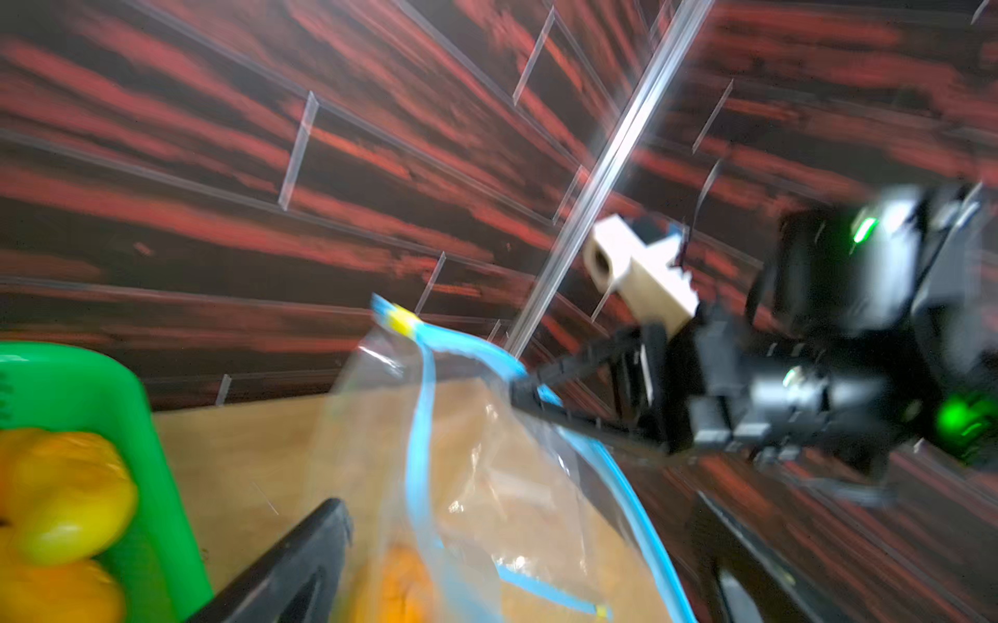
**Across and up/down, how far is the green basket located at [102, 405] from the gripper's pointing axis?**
Move 342 mm left and 106 mm down.

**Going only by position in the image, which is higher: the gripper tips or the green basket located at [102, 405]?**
In the image, the green basket located at [102, 405] appears higher than the gripper tips.

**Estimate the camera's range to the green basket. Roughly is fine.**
Approximately 291 mm.

